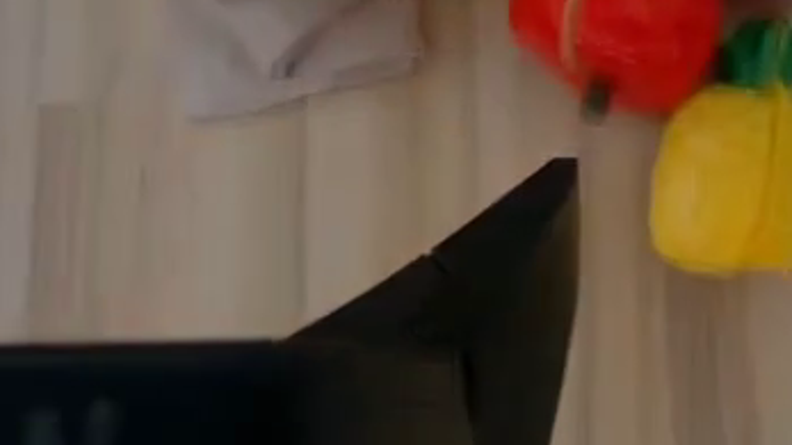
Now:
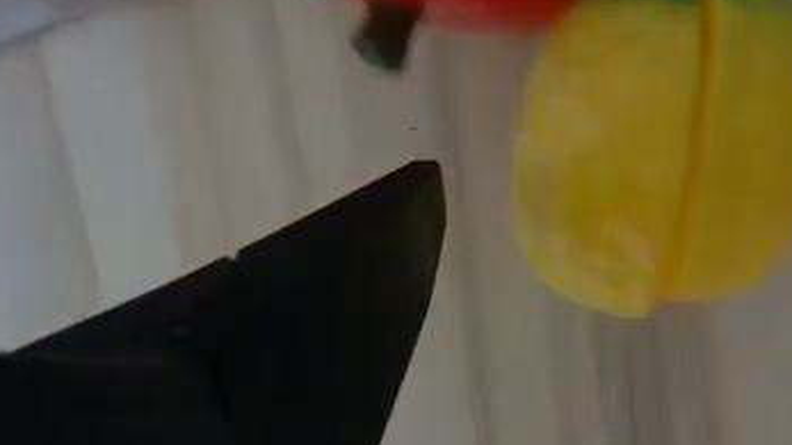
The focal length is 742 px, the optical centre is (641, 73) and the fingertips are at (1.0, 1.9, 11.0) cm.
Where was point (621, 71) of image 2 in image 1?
[728, 127]
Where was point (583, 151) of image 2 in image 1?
[708, 167]
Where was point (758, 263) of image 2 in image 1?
out of view
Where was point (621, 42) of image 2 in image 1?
[729, 112]
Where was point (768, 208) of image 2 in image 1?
out of view
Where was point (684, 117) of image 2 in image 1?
[764, 153]
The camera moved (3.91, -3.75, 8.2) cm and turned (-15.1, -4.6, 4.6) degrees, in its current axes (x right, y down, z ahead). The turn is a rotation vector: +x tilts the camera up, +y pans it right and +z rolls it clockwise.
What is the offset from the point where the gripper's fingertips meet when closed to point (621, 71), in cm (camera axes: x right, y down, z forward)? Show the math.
Match in image 1: (728, 127)
Lens distortion: small
Without the rotation = (728, 127) rotated by (15.1, 4.6, -4.6) degrees = (788, -81)
Parallax in x = 788 − 621 = 167 px
Pixels from centre = 788 − 641 = 147 px
Depth = (focal length × move right − pixels from centre × move ahead) / parallax = (742 × 3.91 − 147 × 8.2) / 167 = (2901.22 − 1205.4) / 167 = 1695.82 / 167 = 10.2 cm
Right of the camera = (x − centre x) × depth / focal length = (621 − 641) × 10.2 / 742 = -0.3 cm
Down from the camera = (y − centre y) × depth / focal length = (71 − 73) × 10.2 / 742 = 0.0 cm
From the fingertips = (right, down, depth) − fingertips = (-0.3, 0.0, 10.2) − (1.0, 1.9, 11.0) = (-1.3, -1.9, -0.8) cm
Between the fingers? no
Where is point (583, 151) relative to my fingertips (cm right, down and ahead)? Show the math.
Match in image 1: (708, 167)
Lens distortion: small
Without the rotation = (708, 167) rotated by (15.1, 4.6, -4.6) degrees = (769, -38)
Parallax in y = -38 − 151 = -189 px
Pixels from centre = -38 − 73 = -111 px
Depth = (focal length × move down − pixels from centre × move ahead) / parallax = (742 × (-3.75) − (-111) × 8.2) / (-189) = (-2782.5 − (-910.2)) / (-189) = -1872.3 / (-189) = 9.9 cm
Right of the camera = (x − centre x) × depth / focal length = (583 − 641) × 9.9 / 742 = -0.8 cm
Down from the camera = (y − centre y) × depth / focal length = (151 − 73) × 9.9 / 742 = 1.0 cm
From the fingertips = (right, down, depth) − fingertips = (-0.8, 1.0, 9.9) − (1.0, 1.9, 11.0) = (-1.8, -0.9, -1.1) cm
Between the fingers? maybe
